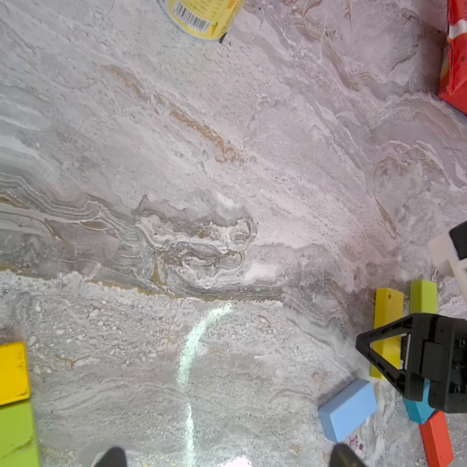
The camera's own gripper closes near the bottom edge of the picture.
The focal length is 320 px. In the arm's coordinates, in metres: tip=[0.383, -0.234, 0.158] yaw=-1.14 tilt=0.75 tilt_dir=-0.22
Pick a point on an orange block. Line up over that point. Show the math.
Orange block: at (434, 429)
Spot straight below the gripper: (126, 378)
Error right in the image ≈ 0.335 m
Error up in the image ≈ -0.079 m
Image right, in the arm's axes = (cos(yaw), sin(yaw)) = (cos(-1.14), sin(-1.14)) = (0.418, -0.909)
Image up, in the arm's axes = (-sin(yaw), cos(yaw)) = (0.909, 0.418)
Move = error right × image right + error up × image up = 0.335 × (0.418, -0.909) + (-0.079) × (0.909, 0.418) = (0.068, -0.338) m
Goal = tip + move = (0.383, -0.234) + (0.068, -0.338) = (0.451, -0.572) m
Length of the move = √(0.068² + (-0.338)²) = 0.345 m
Lined up already (within 0.02 m)? 0.345 ≥ 0.02, so no
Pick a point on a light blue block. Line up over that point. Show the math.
Light blue block: at (352, 407)
Spot straight below the gripper: (126, 378)
Error right in the image ≈ 0.203 m
Error up in the image ≈ -0.040 m
Image right, in the arm's axes = (cos(yaw), sin(yaw)) = (cos(-1.14), sin(-1.14)) = (0.418, -0.909)
Image up, in the arm's axes = (-sin(yaw), cos(yaw)) = (0.909, 0.418)
Move = error right × image right + error up × image up = 0.203 × (0.418, -0.909) + (-0.040) × (0.909, 0.418) = (0.048, -0.201) m
Goal = tip + move = (0.383, -0.234) + (0.048, -0.201) = (0.431, -0.435) m
Length of the move = √(0.048² + (-0.201)²) = 0.207 m
Lined up already (within 0.02 m)? 0.207 ≥ 0.02, so no
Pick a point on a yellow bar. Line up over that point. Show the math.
Yellow bar: at (390, 298)
Spot straight below the gripper: (126, 378)
Error right in the image ≈ 0.265 m
Error up in the image ≈ 0.057 m
Image right, in the arm's axes = (cos(yaw), sin(yaw)) = (cos(-1.14), sin(-1.14)) = (0.418, -0.909)
Image up, in the arm's axes = (-sin(yaw), cos(yaw)) = (0.909, 0.418)
Move = error right × image right + error up × image up = 0.265 × (0.418, -0.909) + 0.057 × (0.909, 0.418) = (0.163, -0.217) m
Goal = tip + move = (0.383, -0.234) + (0.163, -0.217) = (0.546, -0.451) m
Length of the move = √(0.163² + (-0.217)²) = 0.271 m
Lined up already (within 0.02 m)? 0.271 ≥ 0.02, so no
